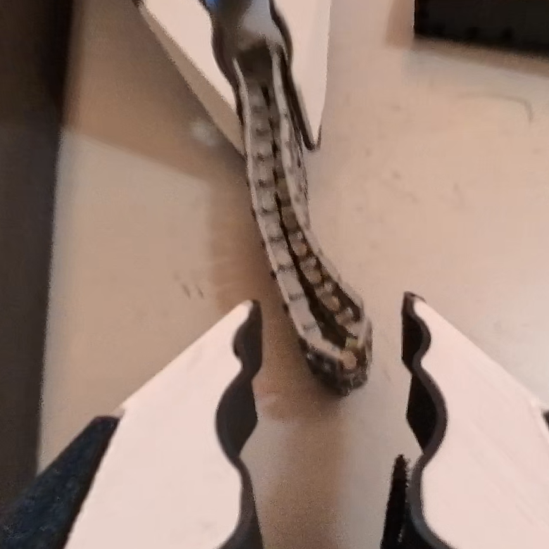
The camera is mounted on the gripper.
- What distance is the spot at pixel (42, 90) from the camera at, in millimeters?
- 259mm.
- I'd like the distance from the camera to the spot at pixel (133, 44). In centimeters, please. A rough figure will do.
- 28cm.
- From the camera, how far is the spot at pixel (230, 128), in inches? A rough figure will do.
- 9in.
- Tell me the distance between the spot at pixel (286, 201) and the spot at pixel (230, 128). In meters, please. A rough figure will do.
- 0.05m.
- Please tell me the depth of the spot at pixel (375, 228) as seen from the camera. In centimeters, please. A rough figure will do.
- 22cm.
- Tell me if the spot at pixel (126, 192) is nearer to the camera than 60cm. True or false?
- True.
